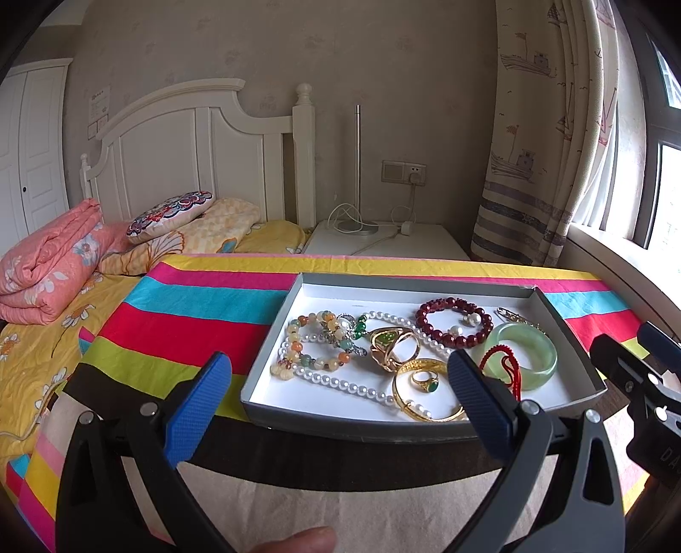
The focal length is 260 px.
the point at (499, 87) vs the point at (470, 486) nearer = the point at (470, 486)
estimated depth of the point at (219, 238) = 76.2 centimetres
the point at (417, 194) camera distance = 98.3 centimetres
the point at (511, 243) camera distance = 67.1 centimetres
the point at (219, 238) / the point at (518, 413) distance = 84.4 centimetres
